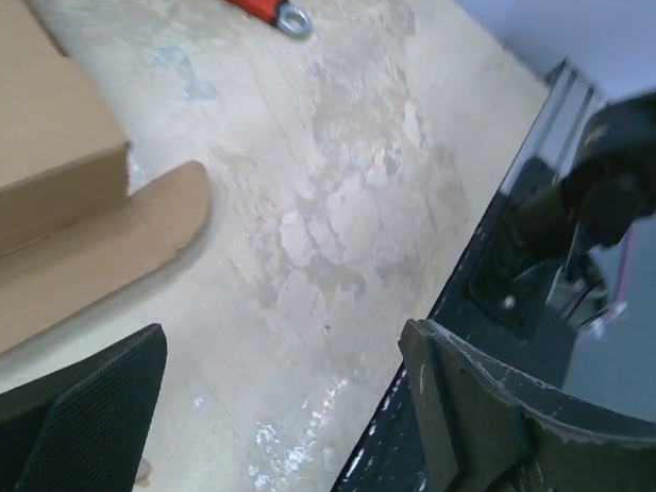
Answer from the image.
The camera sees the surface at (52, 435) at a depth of 0.08m.
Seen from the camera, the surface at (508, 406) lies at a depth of 0.08m.
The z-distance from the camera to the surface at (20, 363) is 0.23m.
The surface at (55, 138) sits 0.23m from the camera.
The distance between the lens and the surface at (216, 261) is 0.30m.
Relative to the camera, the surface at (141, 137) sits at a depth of 0.31m.
